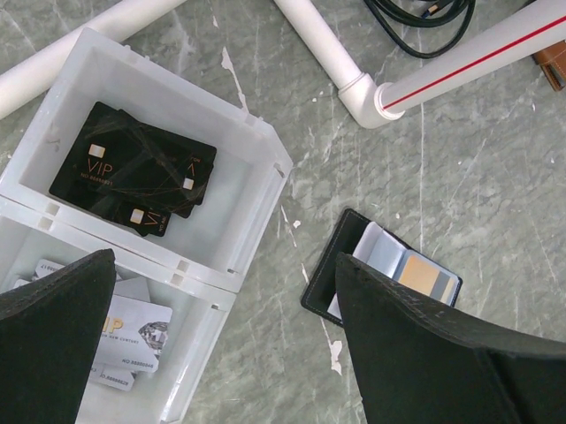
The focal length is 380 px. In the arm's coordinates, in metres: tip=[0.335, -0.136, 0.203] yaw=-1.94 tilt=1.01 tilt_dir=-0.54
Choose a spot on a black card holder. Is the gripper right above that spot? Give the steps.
Black card holder: at (351, 225)
Spot straight below the gripper: (188, 255)
Offset right in the image ≈ 0.166 m
Offset up in the image ≈ 0.029 m
Image right, in the arm's axes = (cos(yaw), sin(yaw)) = (cos(-1.94), sin(-1.94)) = (-0.361, -0.933)
Image up, in the arm's axes = (-sin(yaw), cos(yaw)) = (0.933, -0.361)
Move = offset right * image right + offset up * image up = 0.166 * (-0.361, -0.933) + 0.029 * (0.933, -0.361) = (-0.033, -0.165) m
Target = tip + move = (0.335, -0.136) + (-0.033, -0.165) = (0.302, -0.301) m
Distance to move = sqrt((-0.033)^2 + (-0.165)^2) = 0.168 m
Lined up (within 0.02 m)? 0.168 >= 0.02, so no
